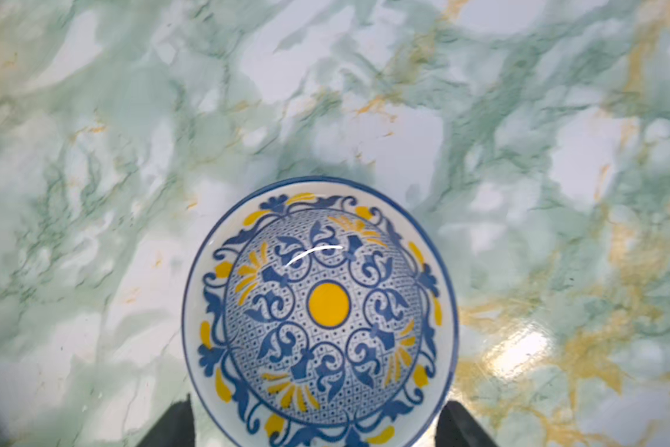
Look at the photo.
### How far ahead of the fingertips is the blue-yellow patterned bowl @ (x=322, y=325), measured along the gripper's pointing direction? Tell me briefly.
Roughly 10.1 centimeters ahead of the tips.

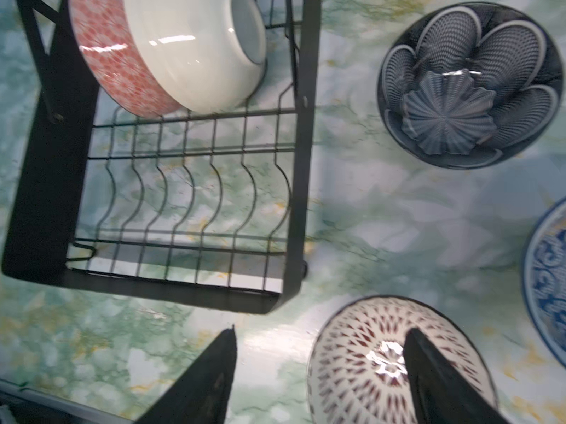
### How far ahead of the fingertips is the cream-white bowl @ (x=196, y=55), measured along the gripper's pointing direction? Tell me briefly.
Roughly 14.2 centimeters ahead of the tips.

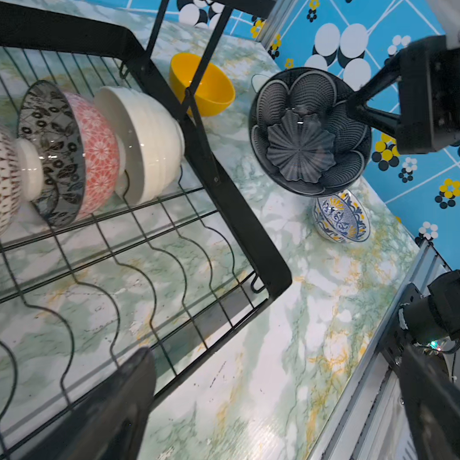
### How far ahead of the fingertips is the cream bowl @ (x=144, y=142), measured along the gripper's pointing direction? Tell me briefly.
Roughly 19.7 centimeters ahead of the tips.

